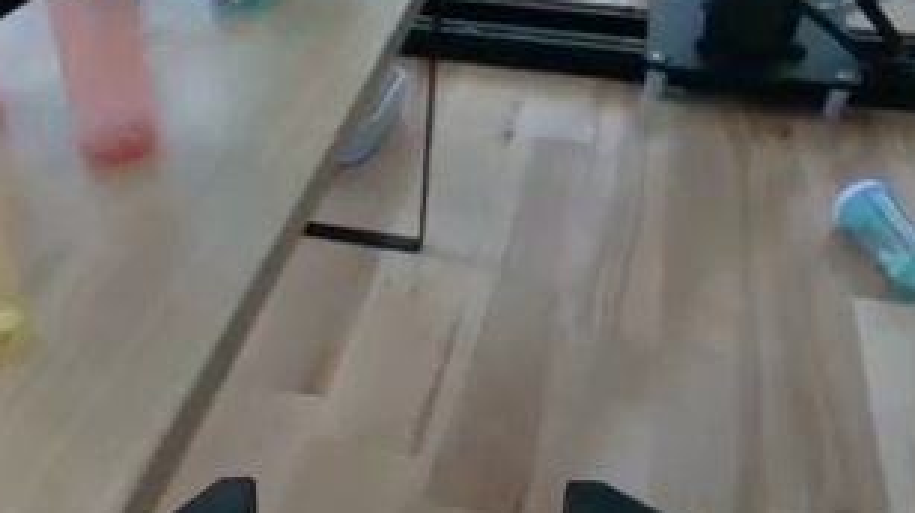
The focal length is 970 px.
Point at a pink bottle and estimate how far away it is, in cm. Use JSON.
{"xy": [96, 37], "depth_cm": 25.1}
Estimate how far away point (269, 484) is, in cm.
37.2
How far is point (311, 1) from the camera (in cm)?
35.5
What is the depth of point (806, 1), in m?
0.588
